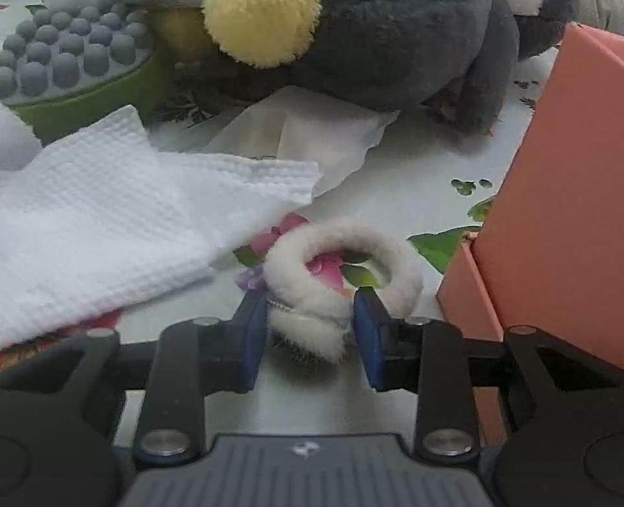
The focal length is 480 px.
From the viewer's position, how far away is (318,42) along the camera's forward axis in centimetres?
18.3

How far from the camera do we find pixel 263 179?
19.0 cm

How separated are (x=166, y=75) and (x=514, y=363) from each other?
0.734ft

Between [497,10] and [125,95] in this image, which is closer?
[125,95]

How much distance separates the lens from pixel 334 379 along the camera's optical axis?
0.543 feet

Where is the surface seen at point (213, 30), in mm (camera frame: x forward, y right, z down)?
(185, -42, -93)

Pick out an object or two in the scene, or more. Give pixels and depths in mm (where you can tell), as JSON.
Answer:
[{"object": "bed", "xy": [176, 312]}, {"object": "cloth", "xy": [73, 235], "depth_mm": 174}, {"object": "plush toy", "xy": [399, 40], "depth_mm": 188}, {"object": "scrunchie", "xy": [353, 267], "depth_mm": 198}]

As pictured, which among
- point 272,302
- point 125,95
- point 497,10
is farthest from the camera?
point 497,10

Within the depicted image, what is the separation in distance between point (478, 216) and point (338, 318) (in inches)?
4.95

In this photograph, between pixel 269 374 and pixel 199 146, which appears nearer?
pixel 269 374

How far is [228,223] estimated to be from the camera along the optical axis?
0.186 metres

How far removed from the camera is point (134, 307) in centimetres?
17.1

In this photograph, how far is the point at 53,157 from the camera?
0.187 metres

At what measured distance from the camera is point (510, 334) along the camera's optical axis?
9.3cm

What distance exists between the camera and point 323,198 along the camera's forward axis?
225 millimetres

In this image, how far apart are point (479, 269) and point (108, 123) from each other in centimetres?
16.5

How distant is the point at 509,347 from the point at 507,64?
0.226 m

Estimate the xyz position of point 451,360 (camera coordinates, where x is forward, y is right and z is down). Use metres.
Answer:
(0.083, 0.025, 0.020)
